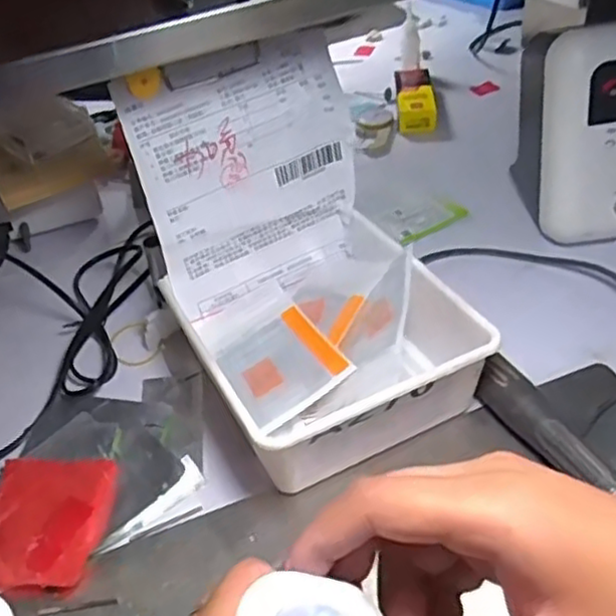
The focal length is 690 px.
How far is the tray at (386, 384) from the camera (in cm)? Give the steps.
Edges: (252, 449), (494, 326)
Actual span ≈ 17.9 cm
Span in the image = sqrt((494 - 252)^2 + (449 - 326)^2) = 271 px
Distance from the camera = focal length * actual span / span in the image = 690 * 17.9 / 271 = 45.6 cm
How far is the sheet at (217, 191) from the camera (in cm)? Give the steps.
Edges: (213, 53), (288, 287)
Actual span ≈ 17.0 cm
Span in the image = sqrt((288 - 213)^2 + (287 - 53)^2) = 246 px
Distance from the camera = focal length * actual span / span in the image = 690 * 17.0 / 246 = 47.7 cm
